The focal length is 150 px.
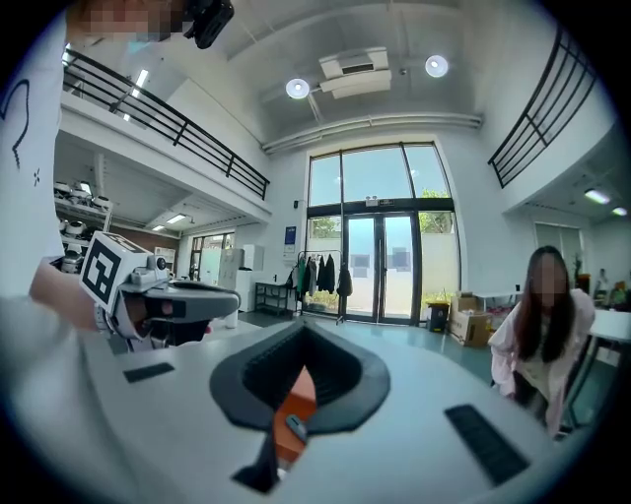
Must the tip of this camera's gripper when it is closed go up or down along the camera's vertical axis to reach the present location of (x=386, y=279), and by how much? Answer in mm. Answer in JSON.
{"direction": "down", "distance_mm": 500}

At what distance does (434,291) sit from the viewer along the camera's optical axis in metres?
2.398

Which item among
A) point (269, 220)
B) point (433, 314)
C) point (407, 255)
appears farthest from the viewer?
point (269, 220)

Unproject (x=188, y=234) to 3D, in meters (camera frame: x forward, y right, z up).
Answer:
(5.386, -5.132, 0.757)

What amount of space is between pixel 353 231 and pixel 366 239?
0.336m

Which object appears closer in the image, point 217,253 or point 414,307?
point 414,307

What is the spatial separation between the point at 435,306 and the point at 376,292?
46.53 inches

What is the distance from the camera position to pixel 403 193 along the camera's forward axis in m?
2.839

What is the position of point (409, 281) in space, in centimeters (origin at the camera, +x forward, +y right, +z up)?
(264.6, 204.8, -58.3)

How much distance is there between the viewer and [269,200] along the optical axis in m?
3.907

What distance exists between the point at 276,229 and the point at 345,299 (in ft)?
7.672

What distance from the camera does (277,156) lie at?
159.21 inches

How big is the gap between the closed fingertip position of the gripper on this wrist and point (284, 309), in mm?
3398

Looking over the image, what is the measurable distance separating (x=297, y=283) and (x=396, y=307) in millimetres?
2115

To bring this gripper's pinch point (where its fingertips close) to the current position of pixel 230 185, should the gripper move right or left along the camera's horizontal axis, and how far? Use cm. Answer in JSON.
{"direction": "left", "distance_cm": 153.3}

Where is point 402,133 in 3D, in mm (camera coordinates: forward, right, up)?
(2624, 2243, 2833)

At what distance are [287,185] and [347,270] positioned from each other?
265.4cm

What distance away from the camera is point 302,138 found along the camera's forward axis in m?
3.398

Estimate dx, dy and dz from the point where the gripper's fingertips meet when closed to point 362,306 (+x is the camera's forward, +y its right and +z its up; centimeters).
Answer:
(285.5, 115.5, -110.6)

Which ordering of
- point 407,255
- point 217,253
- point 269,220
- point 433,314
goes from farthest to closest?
point 217,253 > point 269,220 > point 407,255 > point 433,314

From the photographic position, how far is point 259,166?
371.5 cm

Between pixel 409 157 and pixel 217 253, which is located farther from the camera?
pixel 217 253

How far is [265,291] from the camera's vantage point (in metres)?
3.408

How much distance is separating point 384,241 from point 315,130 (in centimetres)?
320.0

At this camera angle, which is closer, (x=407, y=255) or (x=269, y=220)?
(x=407, y=255)

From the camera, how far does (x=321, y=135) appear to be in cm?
322.8

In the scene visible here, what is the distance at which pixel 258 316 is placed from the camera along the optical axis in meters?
2.981
